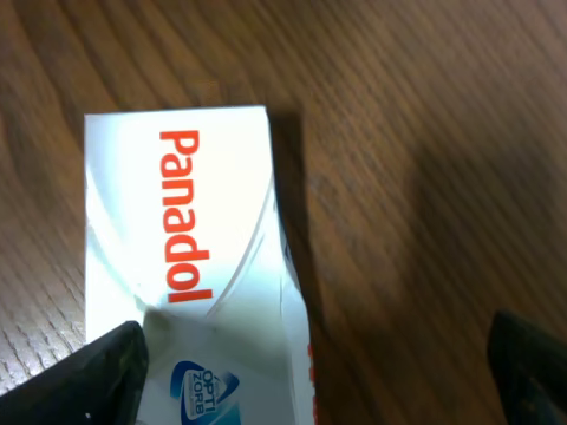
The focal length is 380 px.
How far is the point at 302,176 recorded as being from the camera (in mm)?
135

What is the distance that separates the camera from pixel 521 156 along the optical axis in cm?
14.5

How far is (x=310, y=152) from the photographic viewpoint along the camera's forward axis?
0.137 meters

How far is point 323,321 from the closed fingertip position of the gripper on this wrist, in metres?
0.033

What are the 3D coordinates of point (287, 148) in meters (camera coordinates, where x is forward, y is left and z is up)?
(0.136, -0.002, 0.023)

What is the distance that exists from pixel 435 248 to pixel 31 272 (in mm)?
132

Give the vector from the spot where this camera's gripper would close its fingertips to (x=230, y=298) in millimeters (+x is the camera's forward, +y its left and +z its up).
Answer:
(8, 20, 12)

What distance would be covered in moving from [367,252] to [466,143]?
5.9 cm

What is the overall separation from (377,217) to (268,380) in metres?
0.066

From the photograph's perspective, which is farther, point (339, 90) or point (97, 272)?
point (339, 90)

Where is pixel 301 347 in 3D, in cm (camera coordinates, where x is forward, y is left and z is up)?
(10.3, -0.5, -3.6)

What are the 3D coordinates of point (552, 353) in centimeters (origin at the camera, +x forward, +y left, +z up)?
(6.8, -5.1, -2.7)

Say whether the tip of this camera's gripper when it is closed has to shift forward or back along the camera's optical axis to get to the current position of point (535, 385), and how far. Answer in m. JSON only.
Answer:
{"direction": "back", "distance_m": 0.021}

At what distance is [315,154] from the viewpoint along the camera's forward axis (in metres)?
0.137

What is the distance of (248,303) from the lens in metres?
0.103

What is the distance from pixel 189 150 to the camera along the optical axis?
107 mm

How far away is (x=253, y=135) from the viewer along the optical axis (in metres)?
0.109

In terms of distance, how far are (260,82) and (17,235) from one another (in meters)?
0.093

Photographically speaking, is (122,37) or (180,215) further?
(122,37)

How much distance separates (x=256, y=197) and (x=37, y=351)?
0.080 m

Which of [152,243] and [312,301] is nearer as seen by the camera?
[152,243]

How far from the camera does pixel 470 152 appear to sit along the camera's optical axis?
0.470 feet

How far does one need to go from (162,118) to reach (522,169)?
133 mm

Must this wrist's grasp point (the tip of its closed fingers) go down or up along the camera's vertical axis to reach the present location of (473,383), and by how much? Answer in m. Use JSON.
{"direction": "down", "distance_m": 0.025}

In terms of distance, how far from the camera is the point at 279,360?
0.101 metres
